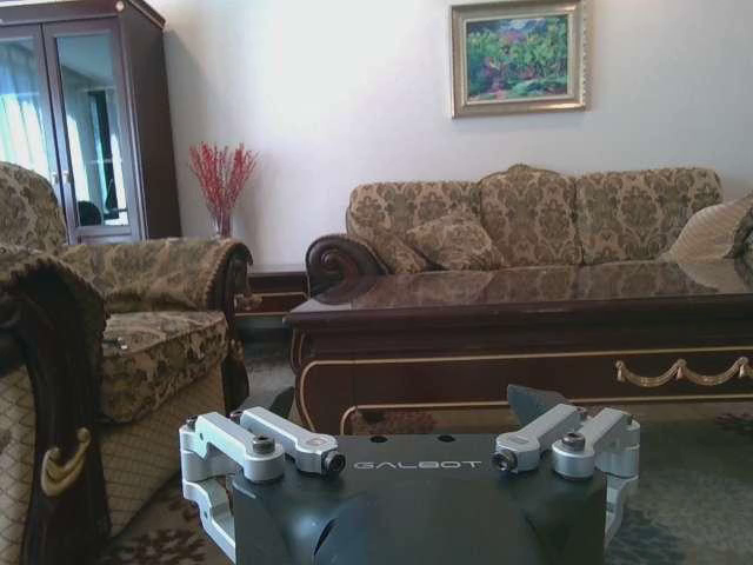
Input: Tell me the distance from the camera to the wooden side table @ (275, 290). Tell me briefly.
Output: About 216.5 cm from the camera.
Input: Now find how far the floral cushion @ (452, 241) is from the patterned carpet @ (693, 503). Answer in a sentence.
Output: My estimate is 153.2 cm.
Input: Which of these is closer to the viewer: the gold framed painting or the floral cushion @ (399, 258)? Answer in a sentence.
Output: The floral cushion is nearer.
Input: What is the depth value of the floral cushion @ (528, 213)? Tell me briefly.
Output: 256.4 cm from the camera.
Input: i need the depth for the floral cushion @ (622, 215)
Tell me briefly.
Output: 248.6 cm or so.
